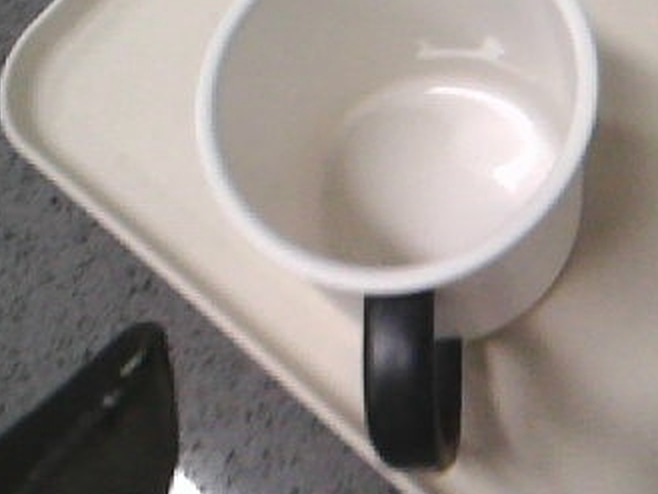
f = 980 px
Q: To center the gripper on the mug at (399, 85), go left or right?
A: left
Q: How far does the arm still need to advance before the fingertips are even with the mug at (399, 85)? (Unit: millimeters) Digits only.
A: 205
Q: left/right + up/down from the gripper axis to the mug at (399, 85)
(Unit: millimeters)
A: left: 11, down: 32
